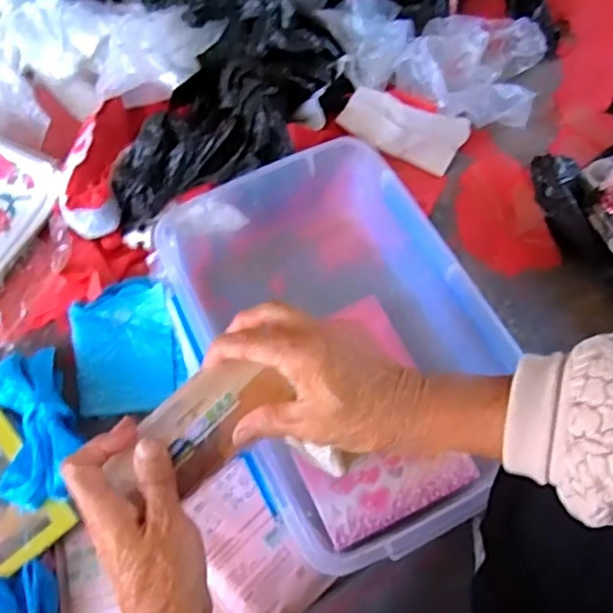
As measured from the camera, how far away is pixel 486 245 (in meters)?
0.706

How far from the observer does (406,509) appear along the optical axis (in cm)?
55.2

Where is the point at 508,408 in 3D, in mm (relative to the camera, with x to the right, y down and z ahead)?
(105, 53, 324)

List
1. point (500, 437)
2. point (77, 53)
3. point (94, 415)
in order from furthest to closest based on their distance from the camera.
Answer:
point (77, 53) > point (94, 415) > point (500, 437)

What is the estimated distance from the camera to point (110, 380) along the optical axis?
2.101 feet

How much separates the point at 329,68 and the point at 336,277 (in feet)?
0.787

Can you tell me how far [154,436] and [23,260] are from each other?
1.218 ft

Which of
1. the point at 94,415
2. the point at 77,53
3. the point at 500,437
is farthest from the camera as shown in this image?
the point at 77,53

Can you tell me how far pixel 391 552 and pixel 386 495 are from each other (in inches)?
3.54

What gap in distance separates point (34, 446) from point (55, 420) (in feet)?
0.094

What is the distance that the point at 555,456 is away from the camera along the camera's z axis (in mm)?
310

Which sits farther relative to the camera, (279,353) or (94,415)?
(94,415)

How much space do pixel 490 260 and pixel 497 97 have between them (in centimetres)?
18.4

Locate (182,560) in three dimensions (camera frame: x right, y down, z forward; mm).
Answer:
(-66, 135, 332)

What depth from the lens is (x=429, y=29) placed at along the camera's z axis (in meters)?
0.791

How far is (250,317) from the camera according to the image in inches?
15.59

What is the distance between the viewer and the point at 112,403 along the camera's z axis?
627 mm

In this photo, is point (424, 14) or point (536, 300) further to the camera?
point (424, 14)

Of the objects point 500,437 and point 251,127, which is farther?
point 251,127

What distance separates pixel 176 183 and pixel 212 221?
5.6 cm

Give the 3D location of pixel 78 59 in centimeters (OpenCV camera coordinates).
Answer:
(-29.1, -31.4, 79.3)

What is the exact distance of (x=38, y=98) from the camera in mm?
797

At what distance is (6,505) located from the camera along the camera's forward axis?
569mm
